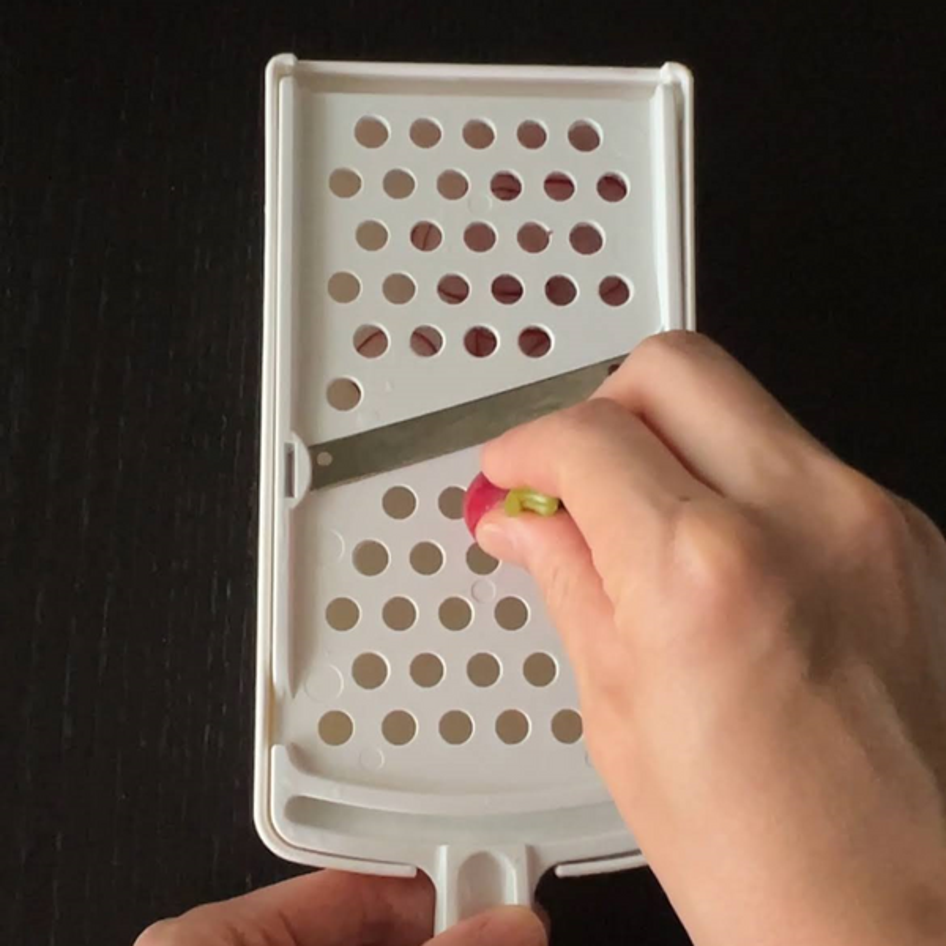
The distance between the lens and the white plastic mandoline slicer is 39.6cm.
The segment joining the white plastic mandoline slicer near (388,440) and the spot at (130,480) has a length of 8.6cm.
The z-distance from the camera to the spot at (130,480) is 44.7cm.
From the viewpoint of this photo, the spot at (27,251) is 46.3cm away.
